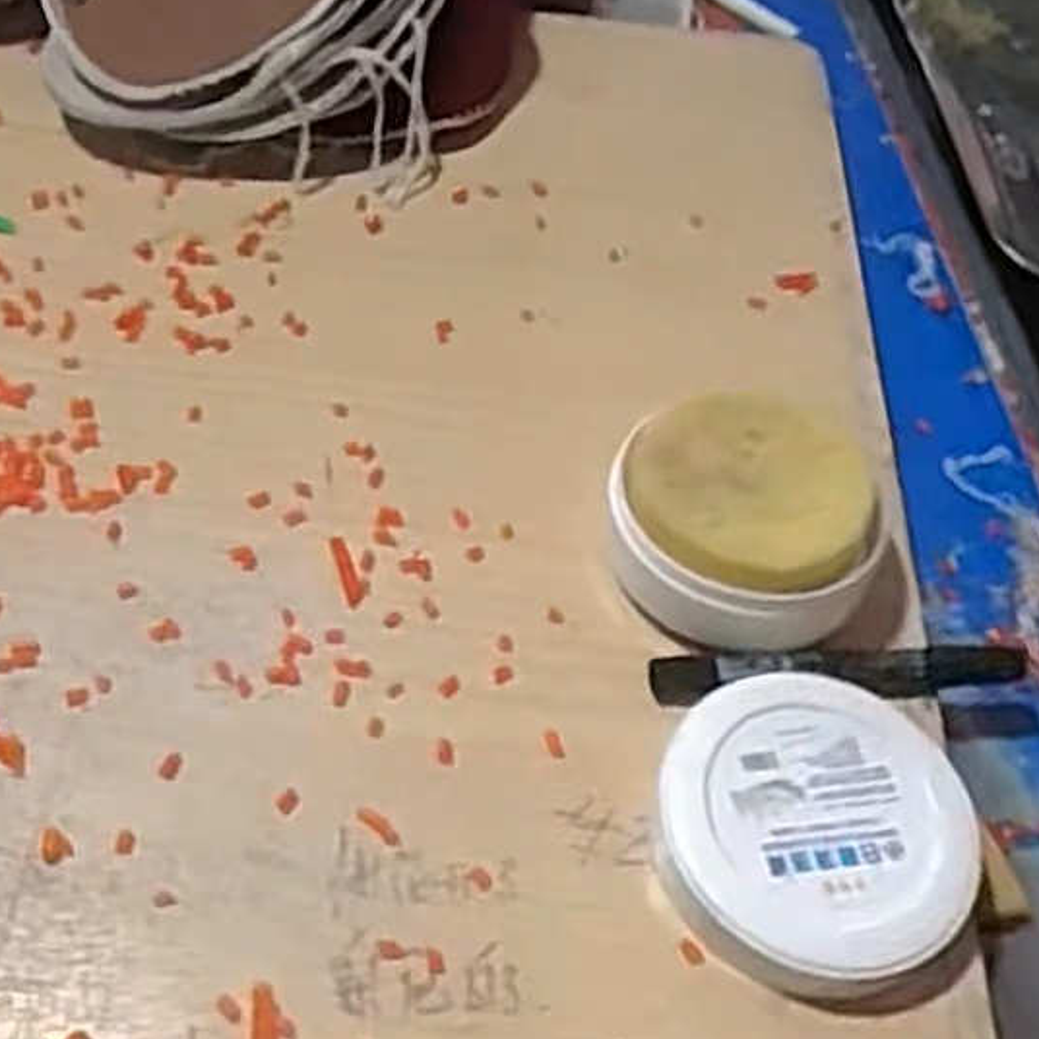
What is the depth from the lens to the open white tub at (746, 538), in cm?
50.7
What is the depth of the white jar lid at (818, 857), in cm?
44.2
